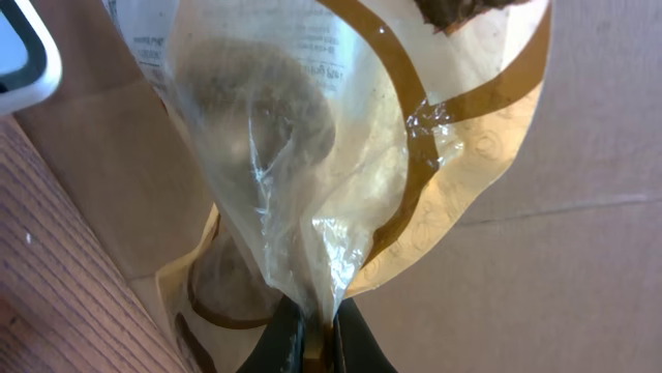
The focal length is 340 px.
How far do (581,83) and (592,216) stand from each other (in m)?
0.091

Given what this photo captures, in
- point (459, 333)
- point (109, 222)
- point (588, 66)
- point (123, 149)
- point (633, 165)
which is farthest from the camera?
point (459, 333)

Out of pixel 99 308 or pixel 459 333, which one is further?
pixel 459 333

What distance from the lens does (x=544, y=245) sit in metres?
0.235

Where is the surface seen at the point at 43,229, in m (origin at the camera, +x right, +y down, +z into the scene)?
(-0.184, 0.029, 0.215)

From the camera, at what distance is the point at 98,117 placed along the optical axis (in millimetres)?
231

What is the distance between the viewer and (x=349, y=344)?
2.57 inches

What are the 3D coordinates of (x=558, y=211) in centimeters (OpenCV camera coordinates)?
(15.4, 1.8, 22.3)

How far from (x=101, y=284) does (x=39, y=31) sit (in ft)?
0.589

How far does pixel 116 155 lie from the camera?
24.3 centimetres

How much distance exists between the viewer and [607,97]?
0.617ft

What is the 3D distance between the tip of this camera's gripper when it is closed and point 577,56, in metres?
0.192

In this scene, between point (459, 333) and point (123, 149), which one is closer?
point (123, 149)

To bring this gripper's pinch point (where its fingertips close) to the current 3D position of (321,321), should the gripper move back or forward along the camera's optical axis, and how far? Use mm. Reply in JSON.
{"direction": "back", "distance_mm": 18}

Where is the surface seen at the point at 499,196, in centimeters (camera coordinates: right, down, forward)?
(11.4, 0.8, 22.4)

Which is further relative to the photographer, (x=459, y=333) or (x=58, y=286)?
(x=459, y=333)

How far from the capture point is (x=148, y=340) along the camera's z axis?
27.8 centimetres

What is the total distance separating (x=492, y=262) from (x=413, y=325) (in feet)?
0.290

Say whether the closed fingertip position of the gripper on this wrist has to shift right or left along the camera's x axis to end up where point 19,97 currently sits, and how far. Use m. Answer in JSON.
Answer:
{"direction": "left", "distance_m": 0.129}

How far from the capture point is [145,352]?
27.2 centimetres

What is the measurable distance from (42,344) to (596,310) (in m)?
0.381

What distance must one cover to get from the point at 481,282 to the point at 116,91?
0.295m

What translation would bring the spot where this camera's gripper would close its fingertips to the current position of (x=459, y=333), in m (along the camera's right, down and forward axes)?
(0.112, 0.090, 0.188)

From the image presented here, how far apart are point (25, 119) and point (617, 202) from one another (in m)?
0.390

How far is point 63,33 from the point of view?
0.677 ft

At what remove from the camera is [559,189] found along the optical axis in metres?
0.216

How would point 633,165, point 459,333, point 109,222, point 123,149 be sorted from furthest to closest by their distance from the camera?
point 459,333, point 109,222, point 123,149, point 633,165
